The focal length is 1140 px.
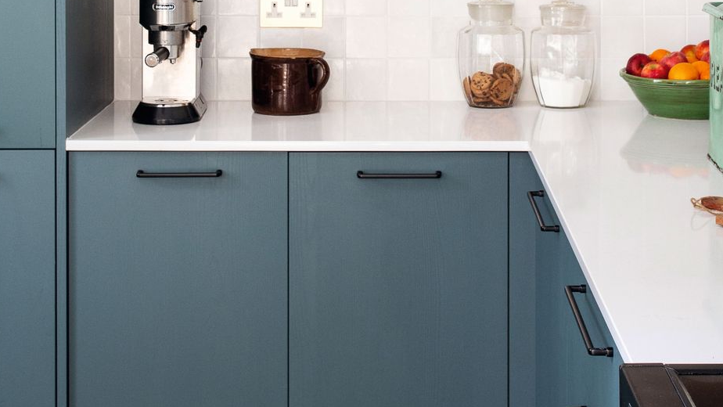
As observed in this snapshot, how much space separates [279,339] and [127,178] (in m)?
0.47

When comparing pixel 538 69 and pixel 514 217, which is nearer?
pixel 514 217

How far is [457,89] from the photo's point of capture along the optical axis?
304cm

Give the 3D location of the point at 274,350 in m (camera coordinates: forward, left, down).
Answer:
(2.49, 0.19, 0.32)

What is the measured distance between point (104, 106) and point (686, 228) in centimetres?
168

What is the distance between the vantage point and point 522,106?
2.93 meters

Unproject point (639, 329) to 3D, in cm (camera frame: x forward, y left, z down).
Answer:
(123, -30, 14)

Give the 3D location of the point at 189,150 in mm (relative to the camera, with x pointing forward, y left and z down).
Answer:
(2424, 360, -111)

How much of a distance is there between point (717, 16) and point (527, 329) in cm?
80

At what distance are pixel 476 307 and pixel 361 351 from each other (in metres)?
0.27

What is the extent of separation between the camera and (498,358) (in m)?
2.49

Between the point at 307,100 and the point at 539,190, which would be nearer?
the point at 539,190

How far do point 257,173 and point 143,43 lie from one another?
721 millimetres

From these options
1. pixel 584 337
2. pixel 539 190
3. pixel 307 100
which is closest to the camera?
pixel 584 337

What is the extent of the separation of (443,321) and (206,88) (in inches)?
39.4

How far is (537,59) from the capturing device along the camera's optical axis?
115 inches

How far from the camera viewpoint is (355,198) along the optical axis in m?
2.44

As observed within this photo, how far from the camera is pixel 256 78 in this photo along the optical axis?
9.08 feet

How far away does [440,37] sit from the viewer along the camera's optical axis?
3031mm

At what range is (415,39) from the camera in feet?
9.96

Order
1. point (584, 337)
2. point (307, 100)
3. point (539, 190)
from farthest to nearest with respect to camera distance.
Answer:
point (307, 100) → point (539, 190) → point (584, 337)

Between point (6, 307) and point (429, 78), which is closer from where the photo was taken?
point (6, 307)

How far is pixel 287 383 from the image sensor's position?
2.51m
